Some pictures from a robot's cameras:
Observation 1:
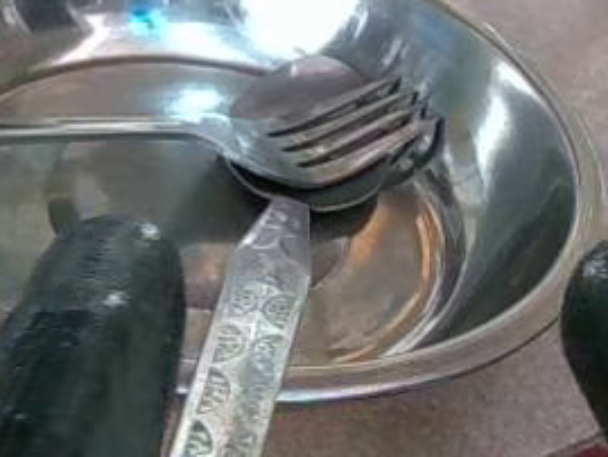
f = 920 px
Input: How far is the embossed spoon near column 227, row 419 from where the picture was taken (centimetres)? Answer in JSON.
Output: {"answer_cm": 10.2}
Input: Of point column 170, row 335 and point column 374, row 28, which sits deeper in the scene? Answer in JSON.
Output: {"answer": "point column 374, row 28"}
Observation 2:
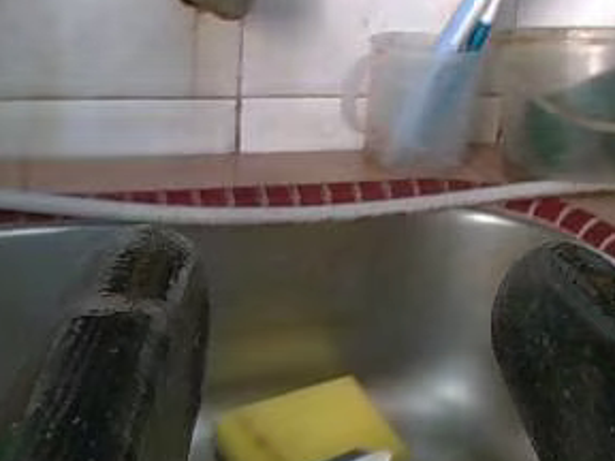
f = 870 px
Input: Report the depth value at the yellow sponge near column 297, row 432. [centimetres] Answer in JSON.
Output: {"answer_cm": 48.2}
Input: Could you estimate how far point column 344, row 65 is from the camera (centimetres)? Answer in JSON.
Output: {"answer_cm": 55.2}
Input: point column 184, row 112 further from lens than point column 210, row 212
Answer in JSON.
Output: {"answer": true}
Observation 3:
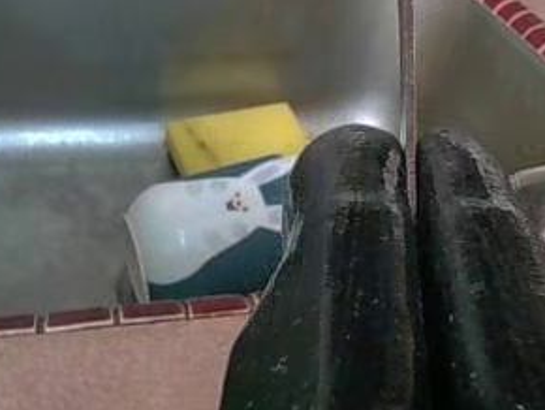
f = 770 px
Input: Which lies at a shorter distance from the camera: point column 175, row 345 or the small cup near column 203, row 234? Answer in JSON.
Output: {"answer": "point column 175, row 345"}
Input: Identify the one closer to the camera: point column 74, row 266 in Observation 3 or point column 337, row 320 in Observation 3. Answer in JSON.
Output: {"answer": "point column 337, row 320 in Observation 3"}
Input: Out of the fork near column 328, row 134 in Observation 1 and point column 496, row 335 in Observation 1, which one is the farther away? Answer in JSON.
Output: {"answer": "fork near column 328, row 134 in Observation 1"}
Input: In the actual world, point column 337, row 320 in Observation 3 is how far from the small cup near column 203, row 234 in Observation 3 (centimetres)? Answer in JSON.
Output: {"answer_cm": 33.9}
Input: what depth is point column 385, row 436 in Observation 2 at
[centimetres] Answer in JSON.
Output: {"answer_cm": 49.1}
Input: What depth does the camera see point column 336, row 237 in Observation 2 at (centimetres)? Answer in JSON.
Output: {"answer_cm": 49.0}
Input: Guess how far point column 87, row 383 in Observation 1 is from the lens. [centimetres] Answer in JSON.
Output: {"answer_cm": 7.2}
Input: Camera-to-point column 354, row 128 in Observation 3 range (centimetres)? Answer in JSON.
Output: {"answer_cm": 10.3}
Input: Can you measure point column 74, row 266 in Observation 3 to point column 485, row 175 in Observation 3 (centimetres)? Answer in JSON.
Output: {"answer_cm": 39.5}
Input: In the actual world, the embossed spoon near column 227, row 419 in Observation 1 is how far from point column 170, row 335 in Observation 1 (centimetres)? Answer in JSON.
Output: {"answer_cm": 1.3}
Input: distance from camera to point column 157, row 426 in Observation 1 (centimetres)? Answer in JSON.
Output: {"answer_cm": 9.0}
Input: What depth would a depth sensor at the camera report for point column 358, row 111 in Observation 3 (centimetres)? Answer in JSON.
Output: {"answer_cm": 56.3}
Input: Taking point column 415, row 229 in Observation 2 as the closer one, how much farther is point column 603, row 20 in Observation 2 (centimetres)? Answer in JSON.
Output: {"answer_cm": 9.6}
